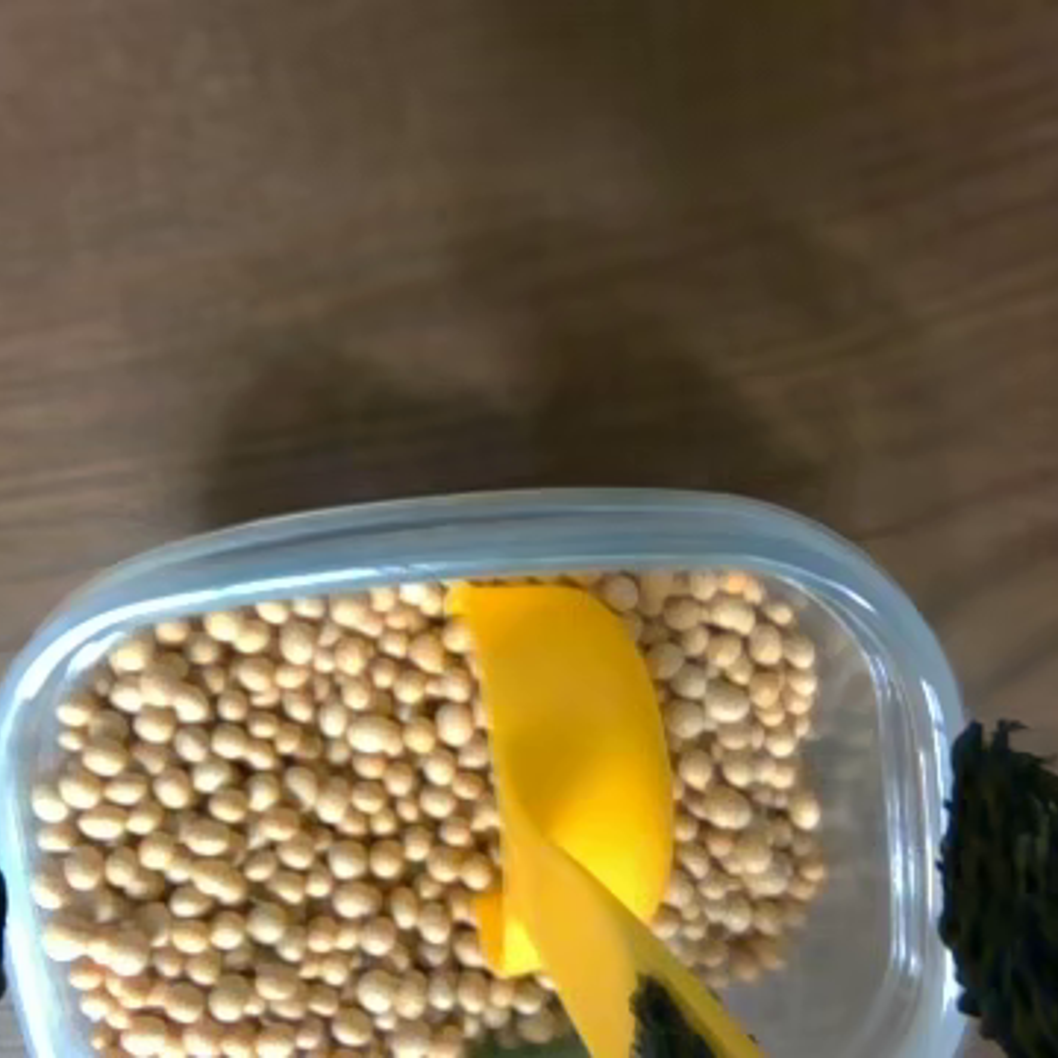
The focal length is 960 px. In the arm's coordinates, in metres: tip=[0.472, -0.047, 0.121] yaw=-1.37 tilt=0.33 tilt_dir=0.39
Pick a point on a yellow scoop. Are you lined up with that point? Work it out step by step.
Yellow scoop: at (574, 721)
Spot straight below the gripper: (466, 680)
Error right in the image ≈ 0.019 m
Error up in the image ≈ -0.004 m
Image right, in the arm's axes = (cos(yaw), sin(yaw)) = (cos(-1.37), sin(-1.37)) = (0.199, -0.980)
Image up, in the arm's axes = (-sin(yaw), cos(yaw)) = (0.980, 0.199)
Move = error right × image right + error up × image up = 0.019 × (0.199, -0.980) + (-0.004) × (0.980, 0.199) = (0.000, -0.019) m
New position = tip + move = (0.472, -0.047) + (0.000, -0.019) = (0.472, -0.066) m
Distance to move = √(0.000² + (-0.019)²) = 0.019 m
Lined up (within 0.02 m)? 0.019 < 0.02, so yes
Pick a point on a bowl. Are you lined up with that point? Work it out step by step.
Bowl: at (862, 994)
Spot straight below the gripper: (466, 680)
Error right in the image ≈ 0.071 m
Error up in the image ≈ -0.054 m
Image right, in the arm's axes = (cos(yaw), sin(yaw)) = (cos(-1.37), sin(-1.37)) = (0.199, -0.980)
Image up, in the arm's axes = (-sin(yaw), cos(yaw)) = (0.980, 0.199)
Move = error right × image right + error up × image up = 0.071 × (0.199, -0.980) + (-0.054) × (0.980, 0.199) = (-0.039, -0.080) m
New position = tip + move = (0.472, -0.047) + (-0.039, -0.080) = (0.433, -0.127) m
Distance to move = √((-0.039)² + (-0.080)²) = 0.089 m
Lined up (within 0.02 m)? 0.089 ≥ 0.02, so no
